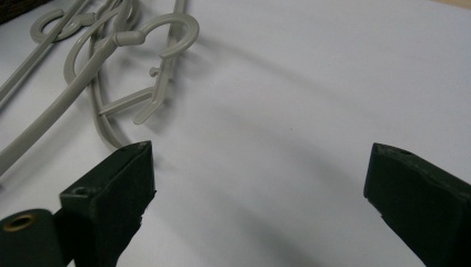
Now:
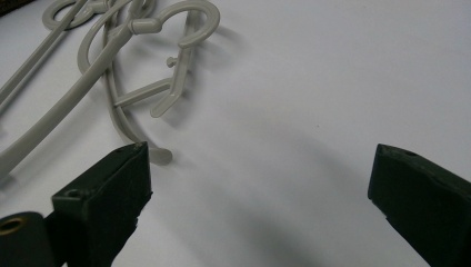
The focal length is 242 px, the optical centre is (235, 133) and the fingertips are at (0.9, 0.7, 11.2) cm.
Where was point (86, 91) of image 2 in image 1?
[72, 101]
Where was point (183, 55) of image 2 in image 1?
[165, 65]
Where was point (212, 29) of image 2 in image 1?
[192, 40]
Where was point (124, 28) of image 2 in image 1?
[109, 40]
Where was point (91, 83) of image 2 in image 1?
[77, 93]
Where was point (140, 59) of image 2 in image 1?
[125, 69]
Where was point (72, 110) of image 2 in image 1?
[59, 119]
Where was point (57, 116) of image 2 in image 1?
[43, 125]
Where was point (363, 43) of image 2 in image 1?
[337, 51]
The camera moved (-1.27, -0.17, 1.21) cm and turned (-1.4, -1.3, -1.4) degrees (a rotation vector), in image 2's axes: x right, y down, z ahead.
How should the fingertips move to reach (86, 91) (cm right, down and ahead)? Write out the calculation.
In image 1: (72, 101)
Lens distortion: small
Corrected for the turn = (72, 101) rotated by (1.4, 1.3, 1.4) degrees = (80, 92)
Disparity in x = 80 - 86 = -6 px, too small to triangulate
Depth by eye ≈ 19.4 cm
Right of the camera = (x - centre x) × depth / focal length = (86 - 235) × 19.4 / 242 = -11.9 cm
Down from the camera = (y - centre y) × depth / focal length = (91 - 133) × 19.4 / 242 = -3.4 cm
Offset = (right, down, depth) - fingertips = (-11.9, -3.4, 19.4) - (0.9, 0.7, 11.2) = (-12.8, -4.1, 8.2) cm
Between the fingers? no
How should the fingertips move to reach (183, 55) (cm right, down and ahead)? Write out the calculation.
In image 1: (165, 65)
Lens distortion: small
Corrected for the turn = (165, 65) rotated by (1.4, 1.3, 1.4) degrees = (172, 57)
Disparity in x = 172 - 183 = -11 px
Pixels from centre = 172 - 235 = -63 px
Depth = (focal length × move right - pixels from centre × move ahead) / disparity = (242 × (-1.27) - (-63) × 1.21) / (-11) = (-307.34 - (-76.23)) / (-11) = -231.11 / (-11) = 21.0 cm
Right of the camera = (x - centre x) × depth / focal length = (183 - 235) × 21.0 / 242 = -4.5 cm
Down from the camera = (y - centre y) × depth / focal length = (55 - 133) × 21.0 / 242 = -6.8 cm
Offset = (right, down, depth) - fingertips = (-4.5, -6.8, 21.0) - (0.9, 0.7, 11.2) = (-5.4, -7.5, 9.8) cm
Between the fingers? no
